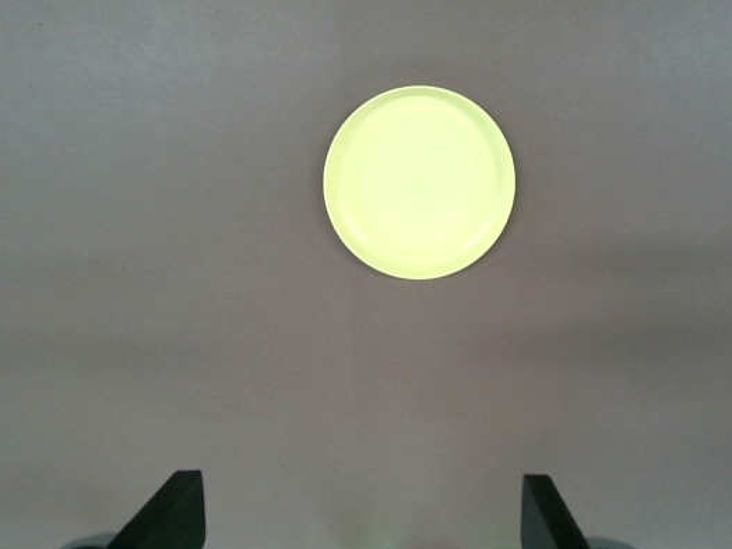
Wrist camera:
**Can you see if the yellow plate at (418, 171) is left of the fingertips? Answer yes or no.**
No.

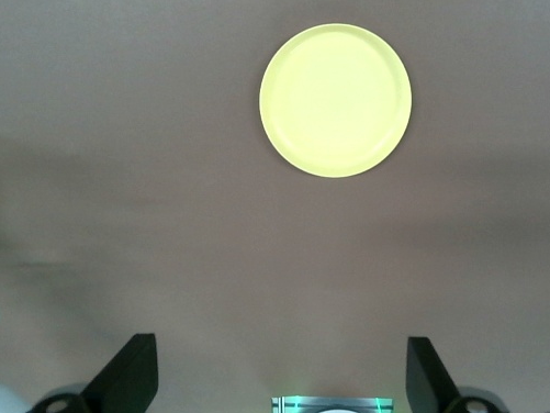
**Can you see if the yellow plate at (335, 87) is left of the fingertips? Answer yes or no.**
No.

